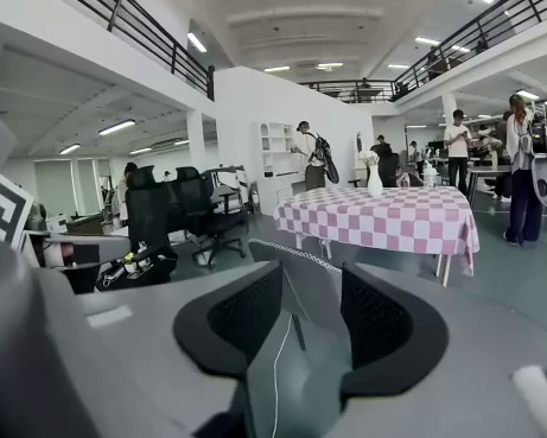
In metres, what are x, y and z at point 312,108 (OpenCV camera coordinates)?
(0.832, -2.500, 3.487)

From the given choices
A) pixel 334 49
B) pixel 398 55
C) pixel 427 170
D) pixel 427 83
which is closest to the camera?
pixel 427 170

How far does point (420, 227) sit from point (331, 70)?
7.053 m

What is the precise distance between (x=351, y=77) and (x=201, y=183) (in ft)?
20.727

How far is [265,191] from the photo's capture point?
11.972 ft

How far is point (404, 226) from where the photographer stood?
28.60 inches

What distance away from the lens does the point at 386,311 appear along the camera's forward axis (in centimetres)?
6.7

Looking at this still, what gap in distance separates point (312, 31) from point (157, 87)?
221.55 inches

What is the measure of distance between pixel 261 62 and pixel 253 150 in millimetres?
4833

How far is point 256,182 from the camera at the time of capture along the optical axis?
3819mm

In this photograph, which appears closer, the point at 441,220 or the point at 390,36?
the point at 441,220

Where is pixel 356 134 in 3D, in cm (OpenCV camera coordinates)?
(186.7, -188.8, 345.1)

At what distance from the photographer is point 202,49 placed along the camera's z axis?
3.816 meters

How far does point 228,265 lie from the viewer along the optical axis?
2063 mm

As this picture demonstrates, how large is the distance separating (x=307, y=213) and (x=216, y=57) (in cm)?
641.3

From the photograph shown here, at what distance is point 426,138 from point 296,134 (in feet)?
16.492

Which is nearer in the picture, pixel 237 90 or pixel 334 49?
pixel 237 90

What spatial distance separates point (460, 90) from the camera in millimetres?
1945

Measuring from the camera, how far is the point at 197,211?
190.6 cm

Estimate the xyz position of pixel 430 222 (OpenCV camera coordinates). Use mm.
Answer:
(698, 51, 631)

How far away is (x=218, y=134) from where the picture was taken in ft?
13.288

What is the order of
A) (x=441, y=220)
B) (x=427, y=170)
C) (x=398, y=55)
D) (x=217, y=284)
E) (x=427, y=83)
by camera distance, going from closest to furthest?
1. (x=217, y=284)
2. (x=441, y=220)
3. (x=427, y=170)
4. (x=427, y=83)
5. (x=398, y=55)

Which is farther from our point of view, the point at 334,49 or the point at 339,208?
the point at 334,49
